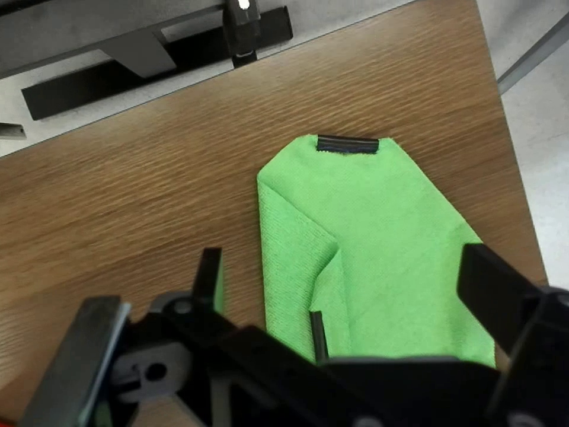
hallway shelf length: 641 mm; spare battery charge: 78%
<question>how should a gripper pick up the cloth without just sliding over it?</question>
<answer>pinch a raised fold or an edge gently and lift it slowly.</answer>
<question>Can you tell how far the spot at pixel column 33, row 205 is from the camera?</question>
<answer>0.330 m.</answer>
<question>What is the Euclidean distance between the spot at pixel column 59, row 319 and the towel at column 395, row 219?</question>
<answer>0.288 m.</answer>
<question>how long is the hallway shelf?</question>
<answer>641 mm</answer>
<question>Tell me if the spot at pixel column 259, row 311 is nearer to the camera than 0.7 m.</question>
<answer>Yes.</answer>
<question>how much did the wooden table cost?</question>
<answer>can't tell from a photo</answer>
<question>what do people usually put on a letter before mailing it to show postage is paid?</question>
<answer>a stamp</answer>
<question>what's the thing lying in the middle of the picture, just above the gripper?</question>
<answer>it's a bright green cloth with part of it folded over.</answer>
